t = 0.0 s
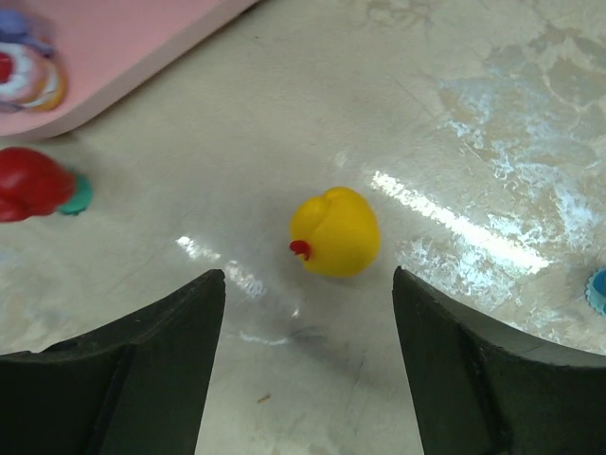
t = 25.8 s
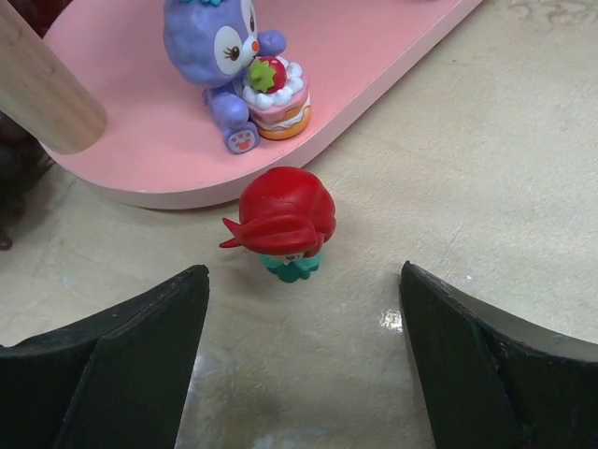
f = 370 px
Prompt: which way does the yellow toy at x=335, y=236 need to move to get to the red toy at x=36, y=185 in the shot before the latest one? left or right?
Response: Left

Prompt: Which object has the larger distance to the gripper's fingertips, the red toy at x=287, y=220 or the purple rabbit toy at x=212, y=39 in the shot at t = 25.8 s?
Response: The purple rabbit toy

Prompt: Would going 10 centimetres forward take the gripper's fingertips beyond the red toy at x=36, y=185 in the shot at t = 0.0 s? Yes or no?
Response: Yes

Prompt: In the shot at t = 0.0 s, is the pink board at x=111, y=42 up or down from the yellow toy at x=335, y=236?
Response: Up

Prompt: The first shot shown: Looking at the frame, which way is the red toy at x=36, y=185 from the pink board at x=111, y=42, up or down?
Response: Down

